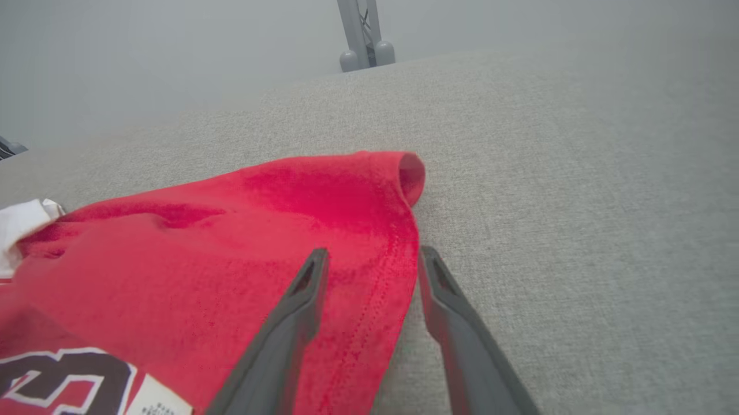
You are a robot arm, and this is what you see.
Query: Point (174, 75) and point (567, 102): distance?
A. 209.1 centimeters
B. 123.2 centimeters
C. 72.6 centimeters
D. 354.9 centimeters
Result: C
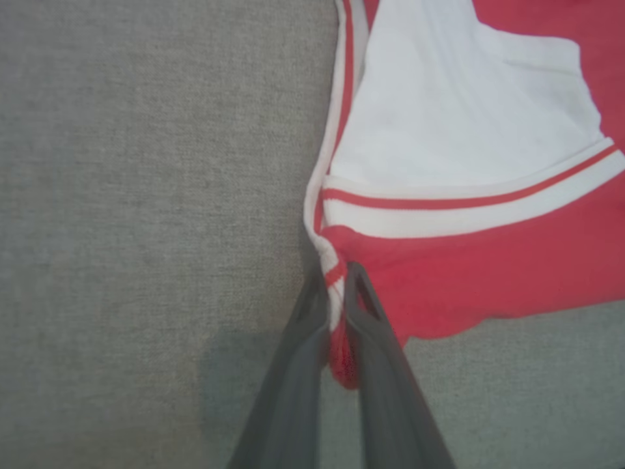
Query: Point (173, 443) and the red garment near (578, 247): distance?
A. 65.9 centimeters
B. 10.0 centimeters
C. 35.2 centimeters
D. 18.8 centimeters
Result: D
